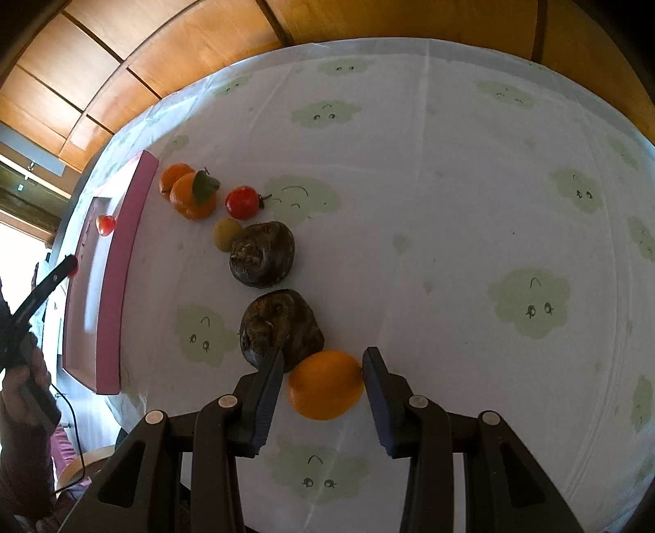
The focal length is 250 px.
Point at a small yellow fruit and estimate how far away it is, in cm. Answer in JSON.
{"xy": [226, 233], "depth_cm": 16.7}
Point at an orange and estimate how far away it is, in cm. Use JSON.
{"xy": [325, 384], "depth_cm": 10.5}
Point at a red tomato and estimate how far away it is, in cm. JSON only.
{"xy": [242, 201], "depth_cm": 16.8}
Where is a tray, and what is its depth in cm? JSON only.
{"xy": [123, 254], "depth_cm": 21.2}
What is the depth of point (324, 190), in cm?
17.1
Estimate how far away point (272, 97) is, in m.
0.220
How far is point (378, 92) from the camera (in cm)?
18.1
